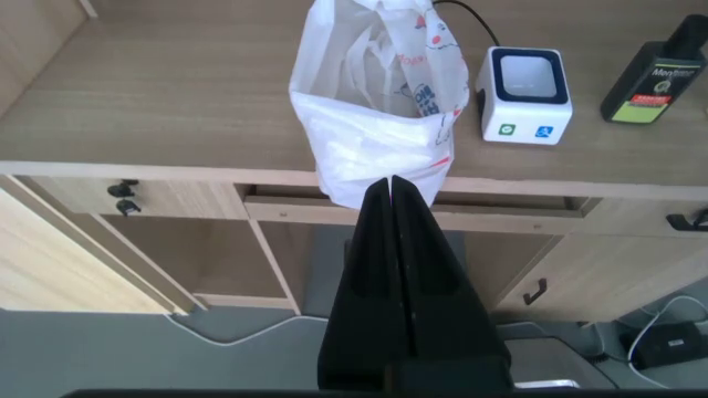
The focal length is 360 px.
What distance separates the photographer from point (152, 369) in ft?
3.331

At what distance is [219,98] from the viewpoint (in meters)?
0.533

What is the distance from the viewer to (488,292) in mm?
940

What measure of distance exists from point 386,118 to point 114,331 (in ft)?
3.728

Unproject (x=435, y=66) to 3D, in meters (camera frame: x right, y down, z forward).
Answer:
(0.104, -0.177, 0.460)

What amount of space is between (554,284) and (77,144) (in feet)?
2.866

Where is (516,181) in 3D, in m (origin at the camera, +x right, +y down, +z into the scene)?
(0.201, -0.031, 0.449)

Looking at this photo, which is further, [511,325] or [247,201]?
[511,325]

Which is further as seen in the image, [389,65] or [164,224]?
[164,224]

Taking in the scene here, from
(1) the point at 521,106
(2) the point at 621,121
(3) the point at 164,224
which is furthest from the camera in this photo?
(3) the point at 164,224

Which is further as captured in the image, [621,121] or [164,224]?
[164,224]

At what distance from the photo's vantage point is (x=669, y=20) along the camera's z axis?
65.3cm

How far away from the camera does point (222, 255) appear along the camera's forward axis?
3.463 ft

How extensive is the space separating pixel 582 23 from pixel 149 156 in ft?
2.442

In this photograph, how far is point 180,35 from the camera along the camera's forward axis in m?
0.627

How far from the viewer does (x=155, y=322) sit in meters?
1.094

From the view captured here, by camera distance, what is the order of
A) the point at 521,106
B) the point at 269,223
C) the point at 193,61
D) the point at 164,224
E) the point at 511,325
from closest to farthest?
the point at 521,106
the point at 193,61
the point at 269,223
the point at 164,224
the point at 511,325

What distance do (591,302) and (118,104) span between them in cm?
100.9

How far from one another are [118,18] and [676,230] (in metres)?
0.983

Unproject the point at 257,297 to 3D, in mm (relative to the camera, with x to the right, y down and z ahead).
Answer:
(-262, 249, 1002)

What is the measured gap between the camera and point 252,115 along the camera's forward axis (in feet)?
1.684

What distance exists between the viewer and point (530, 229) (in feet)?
1.868

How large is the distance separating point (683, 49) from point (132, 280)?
102.8 centimetres
